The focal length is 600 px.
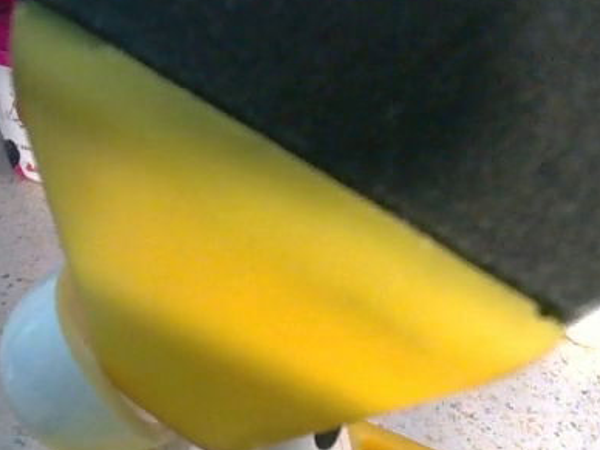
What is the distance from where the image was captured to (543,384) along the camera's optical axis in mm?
328

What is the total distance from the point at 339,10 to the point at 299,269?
0.015 m

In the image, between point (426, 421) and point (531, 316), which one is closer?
point (531, 316)

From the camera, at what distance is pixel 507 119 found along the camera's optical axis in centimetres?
3.1

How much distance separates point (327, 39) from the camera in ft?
0.105

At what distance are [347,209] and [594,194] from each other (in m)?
0.012

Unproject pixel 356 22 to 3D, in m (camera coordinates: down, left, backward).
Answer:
(-0.010, -0.003, -0.032)

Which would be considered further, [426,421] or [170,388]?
[426,421]

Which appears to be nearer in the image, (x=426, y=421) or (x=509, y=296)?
(x=509, y=296)

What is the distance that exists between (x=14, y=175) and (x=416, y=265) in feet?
1.424

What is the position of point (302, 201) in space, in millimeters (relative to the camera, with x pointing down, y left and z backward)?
(-1, 0, -34)

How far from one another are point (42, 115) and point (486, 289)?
0.027 meters

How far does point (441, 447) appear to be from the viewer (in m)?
0.285

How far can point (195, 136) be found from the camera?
0.034 metres

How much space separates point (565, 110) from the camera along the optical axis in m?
0.031

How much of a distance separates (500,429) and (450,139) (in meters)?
0.301

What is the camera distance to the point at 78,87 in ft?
0.111

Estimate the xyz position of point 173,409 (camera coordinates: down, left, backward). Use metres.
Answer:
(0.016, 0.011, -0.051)

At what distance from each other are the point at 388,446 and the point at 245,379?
1.62 inches

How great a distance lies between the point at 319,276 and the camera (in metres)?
0.036

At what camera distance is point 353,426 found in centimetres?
8.0
